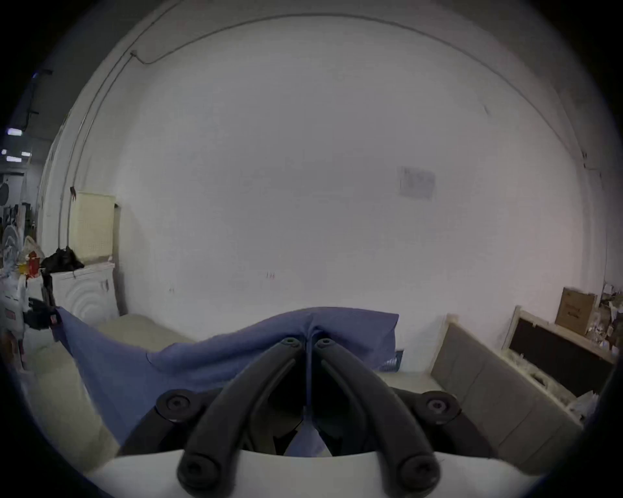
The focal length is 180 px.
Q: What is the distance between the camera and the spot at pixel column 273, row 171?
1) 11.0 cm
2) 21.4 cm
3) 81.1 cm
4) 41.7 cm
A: 3) 81.1 cm
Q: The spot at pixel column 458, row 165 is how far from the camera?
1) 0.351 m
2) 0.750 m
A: 2) 0.750 m
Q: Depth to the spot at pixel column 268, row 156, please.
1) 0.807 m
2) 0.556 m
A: 1) 0.807 m
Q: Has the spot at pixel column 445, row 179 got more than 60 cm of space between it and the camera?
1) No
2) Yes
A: 2) Yes
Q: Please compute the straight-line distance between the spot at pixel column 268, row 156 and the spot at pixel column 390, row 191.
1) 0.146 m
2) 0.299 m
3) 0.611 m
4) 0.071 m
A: 3) 0.611 m
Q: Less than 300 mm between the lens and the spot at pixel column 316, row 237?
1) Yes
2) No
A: 2) No
